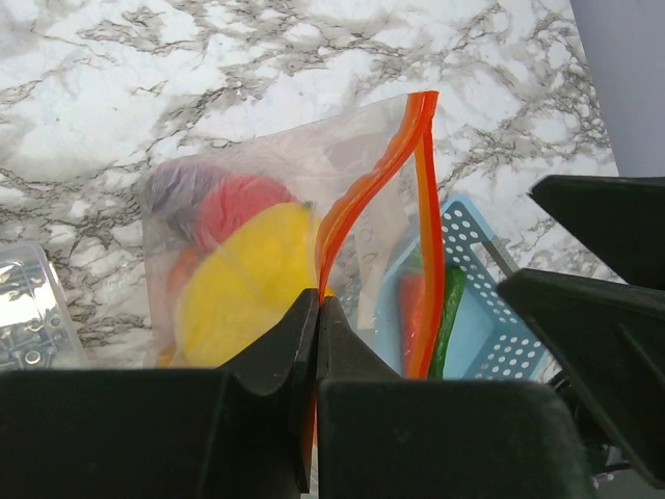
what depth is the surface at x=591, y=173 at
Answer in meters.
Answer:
0.642 metres
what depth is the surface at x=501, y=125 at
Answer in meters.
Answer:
0.556 metres
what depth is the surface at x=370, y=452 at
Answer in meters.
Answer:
0.031 metres
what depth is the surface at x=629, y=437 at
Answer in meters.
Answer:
0.130 metres
